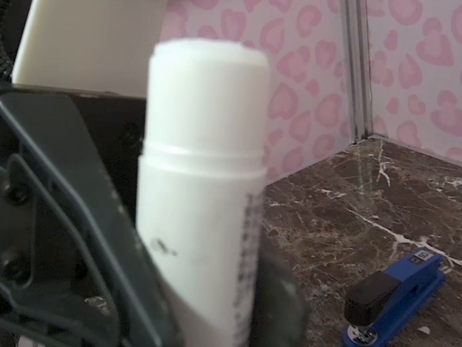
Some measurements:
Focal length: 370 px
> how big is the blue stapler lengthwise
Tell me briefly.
around 14.3 cm
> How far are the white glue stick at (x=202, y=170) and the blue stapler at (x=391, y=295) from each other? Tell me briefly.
That's roughly 40.2 cm.
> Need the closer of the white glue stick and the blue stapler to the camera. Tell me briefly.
The white glue stick is nearer the lens.
